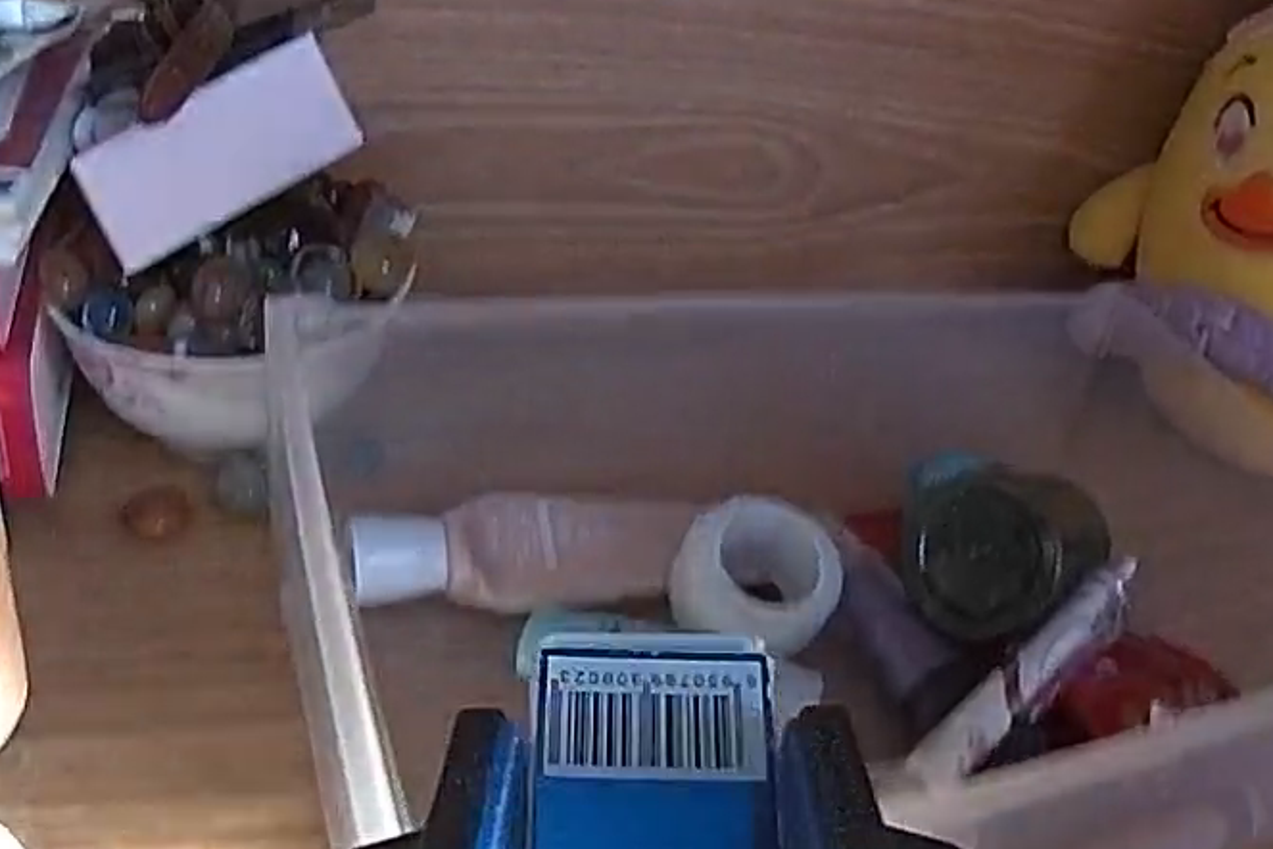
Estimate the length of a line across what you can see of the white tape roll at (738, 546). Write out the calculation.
Actual size ≈ 4.0 cm
Edges: (680, 548), (837, 598)
Size in pixels = √((837 - 680)² + (598 - 548)²) = 165 px
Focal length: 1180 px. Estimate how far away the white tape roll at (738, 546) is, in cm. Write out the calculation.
Distance = focal length × actual size / size in pixels = 1180 × 4.0 / 165 = 28.6 cm
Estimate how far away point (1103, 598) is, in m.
0.269
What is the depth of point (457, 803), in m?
0.104
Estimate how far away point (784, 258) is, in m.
0.444
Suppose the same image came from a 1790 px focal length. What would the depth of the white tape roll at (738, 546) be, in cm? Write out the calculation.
Distance = focal length × actual size / size in pixels = 1790 × 4.0 / 165 = 43.4 cm
